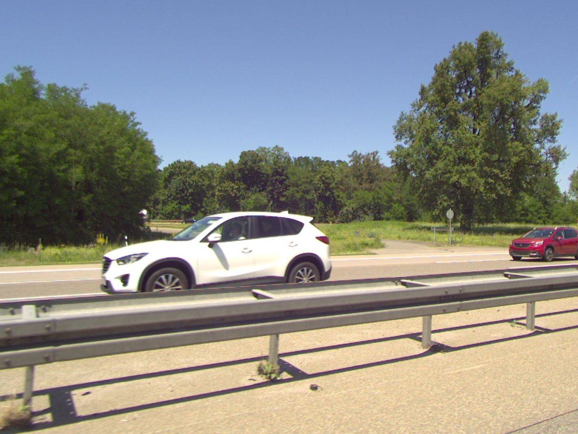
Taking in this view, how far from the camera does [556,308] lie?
7622 mm

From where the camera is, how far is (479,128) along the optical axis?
50.4 m

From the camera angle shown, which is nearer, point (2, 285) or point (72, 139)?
point (2, 285)

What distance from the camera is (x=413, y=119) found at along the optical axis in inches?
2354

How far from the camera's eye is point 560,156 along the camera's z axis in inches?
1976

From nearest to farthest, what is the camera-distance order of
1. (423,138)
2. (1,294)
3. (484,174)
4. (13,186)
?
(1,294)
(13,186)
(484,174)
(423,138)

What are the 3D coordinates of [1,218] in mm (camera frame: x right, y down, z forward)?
(-22547, 140, 36978)

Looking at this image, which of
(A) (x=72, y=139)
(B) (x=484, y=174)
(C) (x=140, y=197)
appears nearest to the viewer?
(A) (x=72, y=139)

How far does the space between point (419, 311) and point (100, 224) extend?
47.2 meters

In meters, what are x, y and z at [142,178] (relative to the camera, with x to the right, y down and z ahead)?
(-16.20, -4.13, 51.75)

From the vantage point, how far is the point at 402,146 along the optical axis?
5409 centimetres

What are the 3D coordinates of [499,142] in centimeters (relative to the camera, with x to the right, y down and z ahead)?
(2257, -767, 4862)

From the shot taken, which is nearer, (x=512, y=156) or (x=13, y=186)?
(x=13, y=186)

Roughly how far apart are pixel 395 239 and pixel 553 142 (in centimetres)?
4971

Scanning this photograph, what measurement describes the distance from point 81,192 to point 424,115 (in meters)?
37.8

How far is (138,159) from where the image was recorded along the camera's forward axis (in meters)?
48.5

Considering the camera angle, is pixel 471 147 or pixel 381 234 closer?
pixel 381 234

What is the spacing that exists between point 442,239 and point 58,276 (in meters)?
31.0

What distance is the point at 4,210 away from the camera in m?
35.2

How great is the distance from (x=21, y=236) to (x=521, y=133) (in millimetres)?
49155

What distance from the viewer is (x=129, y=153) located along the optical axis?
157ft

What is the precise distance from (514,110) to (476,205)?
11.3 m

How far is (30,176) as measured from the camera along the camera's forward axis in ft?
121
